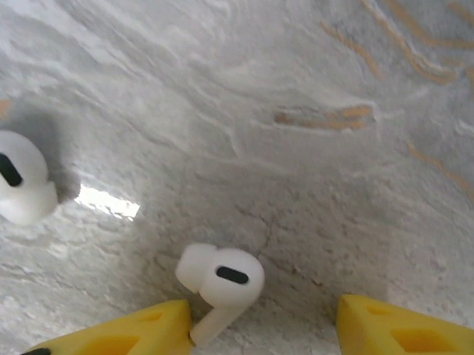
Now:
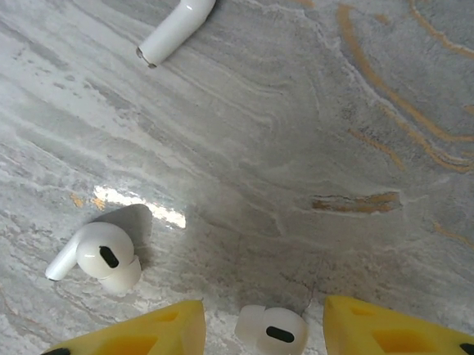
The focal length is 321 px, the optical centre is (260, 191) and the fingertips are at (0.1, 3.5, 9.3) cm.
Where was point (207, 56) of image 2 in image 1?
out of view
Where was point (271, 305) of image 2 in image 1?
[223, 246]
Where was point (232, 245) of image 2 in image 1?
[176, 169]
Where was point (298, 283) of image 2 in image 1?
[254, 217]
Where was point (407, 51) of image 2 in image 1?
out of view
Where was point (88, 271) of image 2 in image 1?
out of view
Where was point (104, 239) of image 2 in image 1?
[1, 146]
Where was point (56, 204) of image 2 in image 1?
out of view
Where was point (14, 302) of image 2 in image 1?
out of view
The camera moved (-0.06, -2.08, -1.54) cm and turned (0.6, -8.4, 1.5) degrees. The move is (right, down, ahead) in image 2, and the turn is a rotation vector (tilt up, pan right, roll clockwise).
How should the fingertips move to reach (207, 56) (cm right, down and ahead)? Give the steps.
In image 1: out of view, so can't triangulate
Depth by eye ≈ 8.2 cm
Right of the camera = (x - centre x) × depth / focal length = (207 - 260) × 8.2 / 321 = -1.4 cm
Down from the camera = (y - centre y) × depth / focal length = (56 - 191) × 8.2 / 321 = -3.4 cm
From the fingertips = (right, down, depth) - fingertips = (-1.4, -3.4, 8.2) - (0.1, 3.5, 9.3) = (-1.5, -6.9, -1.1) cm
Would closing now pinch that exact spot? no
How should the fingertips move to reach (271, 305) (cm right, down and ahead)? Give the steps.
In image 1: (223, 246)
Lens distortion: small
Without the rotation = (223, 246) rotated by (-0.6, 8.4, -1.5) degrees = (272, 249)
Shift in y = 249 - 305 = -56 px
Pixels from centre = 249 - 191 = 58 px
Depth = (focal length × move down - pixels from centre × move ahead) / shift = (321 × (-2.08) - 58 × (-1.54)) / (-56) = (-667.68 - (-89.32)) / (-56) = -578.36 / (-56) = 10.3 cm
Right of the camera = (x - centre x) × depth / focal length = (271 - 260) × 10.3 / 321 = 0.4 cm
Down from the camera = (y - centre y) × depth / focal length = (305 - 191) × 10.3 / 321 = 3.7 cm
From the fingertips = (right, down, depth) - fingertips = (0.4, 3.7, 10.3) - (0.1, 3.5, 9.3) = (0.3, 0.2, 1.0) cm
Would closing now pinch that exact spot? maybe
